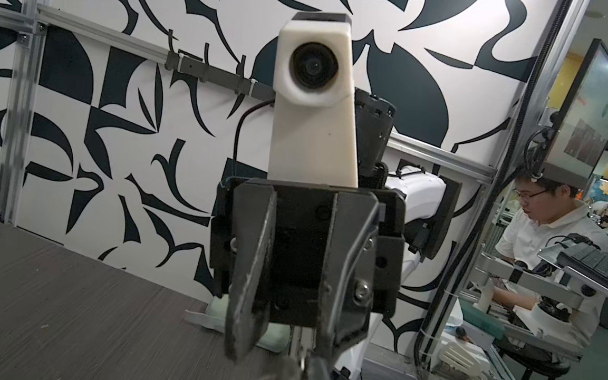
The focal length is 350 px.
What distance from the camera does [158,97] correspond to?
2.515ft

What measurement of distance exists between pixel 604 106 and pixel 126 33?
37.06 inches

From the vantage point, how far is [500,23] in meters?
0.686

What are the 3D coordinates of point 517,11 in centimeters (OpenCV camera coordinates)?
(41.2, -32.3, 68.0)

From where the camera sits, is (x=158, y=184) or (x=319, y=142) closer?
(x=319, y=142)

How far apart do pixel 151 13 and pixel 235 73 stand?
21.3 centimetres

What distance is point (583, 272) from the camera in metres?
0.565

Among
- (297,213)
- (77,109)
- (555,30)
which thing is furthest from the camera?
(77,109)

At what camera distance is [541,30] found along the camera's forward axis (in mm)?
683

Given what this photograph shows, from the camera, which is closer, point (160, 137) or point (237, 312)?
point (237, 312)

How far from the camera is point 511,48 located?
0.694 metres

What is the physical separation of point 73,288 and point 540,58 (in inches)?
38.96

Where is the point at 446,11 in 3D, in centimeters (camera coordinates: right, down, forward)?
(28.0, -32.9, 68.9)

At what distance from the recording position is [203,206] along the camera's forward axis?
81.3 centimetres

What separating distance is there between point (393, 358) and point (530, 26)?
70.5cm

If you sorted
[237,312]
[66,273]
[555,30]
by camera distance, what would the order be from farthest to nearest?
[66,273] → [555,30] → [237,312]

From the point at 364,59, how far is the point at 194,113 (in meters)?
0.378

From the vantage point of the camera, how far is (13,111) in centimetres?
77.1

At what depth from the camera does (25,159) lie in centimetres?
81.6

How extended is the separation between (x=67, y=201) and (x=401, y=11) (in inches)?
33.28

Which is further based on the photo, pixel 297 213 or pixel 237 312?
pixel 297 213

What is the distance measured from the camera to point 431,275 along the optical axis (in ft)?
2.609

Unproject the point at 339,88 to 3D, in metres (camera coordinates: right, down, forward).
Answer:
(0.016, -0.042, 0.153)
